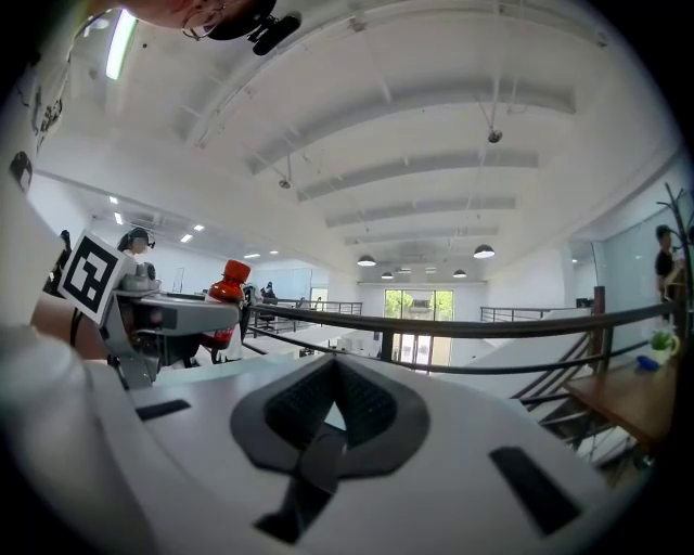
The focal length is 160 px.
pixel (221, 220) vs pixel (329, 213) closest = pixel (221, 220)
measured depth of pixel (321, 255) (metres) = 5.2
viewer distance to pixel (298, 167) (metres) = 3.2
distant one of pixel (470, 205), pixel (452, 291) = pixel (452, 291)
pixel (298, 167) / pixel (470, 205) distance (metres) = 4.5
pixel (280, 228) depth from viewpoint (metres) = 3.9
